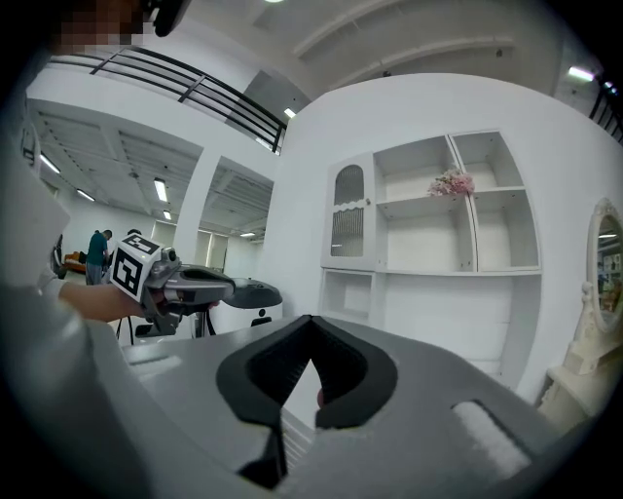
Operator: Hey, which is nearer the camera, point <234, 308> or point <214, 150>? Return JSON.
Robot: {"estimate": "point <234, 308>"}
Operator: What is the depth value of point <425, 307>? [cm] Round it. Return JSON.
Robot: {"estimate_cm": 59}
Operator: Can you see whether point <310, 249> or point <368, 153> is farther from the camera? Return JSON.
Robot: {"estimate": "point <310, 249>"}
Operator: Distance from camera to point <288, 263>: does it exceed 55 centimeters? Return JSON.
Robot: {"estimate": true}
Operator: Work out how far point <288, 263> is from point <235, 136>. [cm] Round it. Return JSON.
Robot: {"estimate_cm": 160}
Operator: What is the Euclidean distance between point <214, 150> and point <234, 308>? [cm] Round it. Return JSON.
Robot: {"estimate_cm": 156}
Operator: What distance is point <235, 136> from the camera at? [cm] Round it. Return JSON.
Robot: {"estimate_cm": 136}
